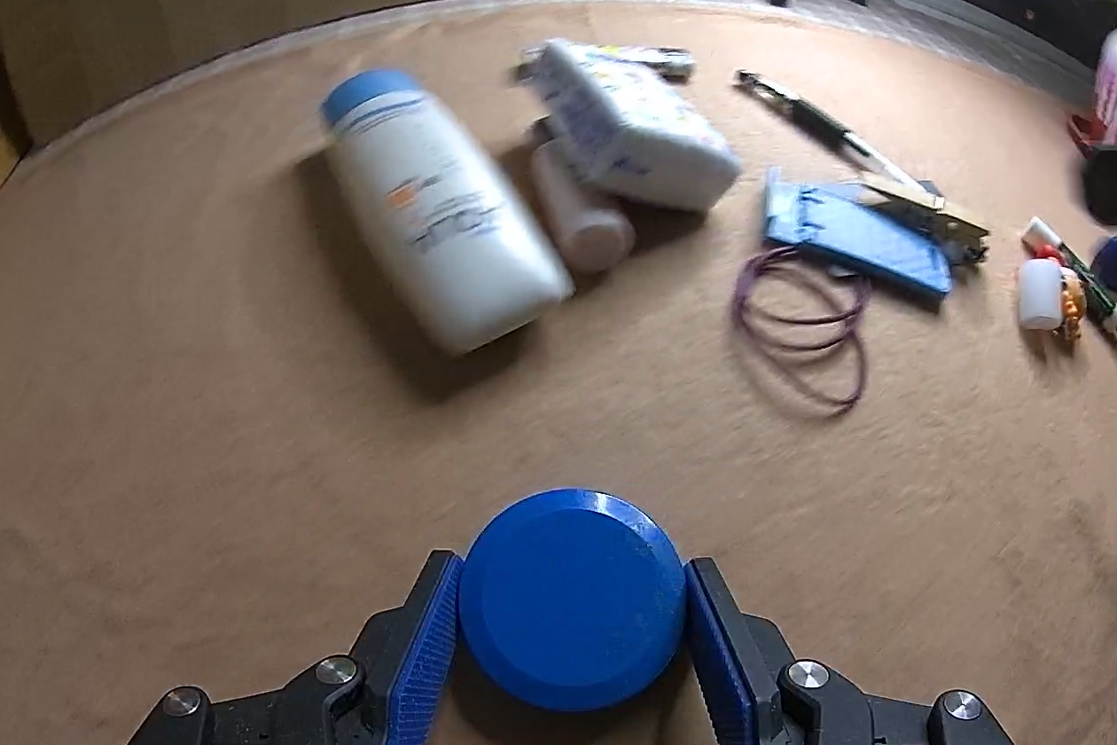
Input: Approaching the blue disc to sweep it apart from the round blue lid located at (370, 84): come at it from the left or right, in camera terms?
A) right
B) left
Output: B)
Input: If the image were flipped only top to bottom, which side of the blue disc would the round blue lid be on, right or left?
A) right
B) left
Output: B)
Input: Would the blue disc need a longer hook than the round blue lid to pull it in to the camera?
A) no
B) yes
Output: A)
Input: When handing tools across in bottom-to-top image order, which of the blue disc or the round blue lid passes over last?
A) the blue disc
B) the round blue lid
Output: B)
